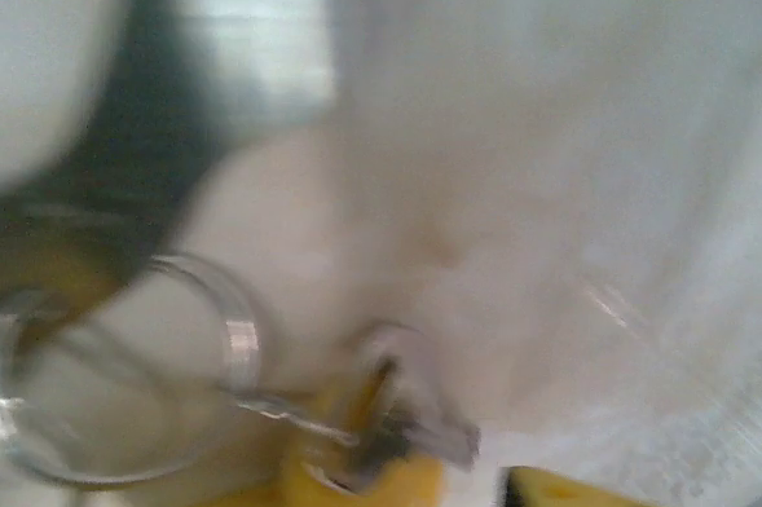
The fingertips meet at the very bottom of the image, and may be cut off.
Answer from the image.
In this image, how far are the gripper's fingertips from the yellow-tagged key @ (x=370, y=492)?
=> about 2.4cm
